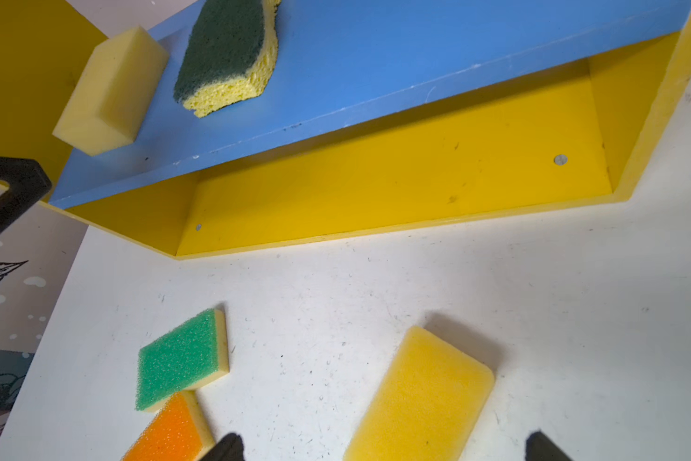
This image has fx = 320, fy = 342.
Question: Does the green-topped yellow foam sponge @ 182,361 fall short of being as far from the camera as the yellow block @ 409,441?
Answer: no

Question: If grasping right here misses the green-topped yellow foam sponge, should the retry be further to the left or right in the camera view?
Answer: left

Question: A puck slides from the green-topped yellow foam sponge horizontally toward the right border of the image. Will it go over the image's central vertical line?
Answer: yes

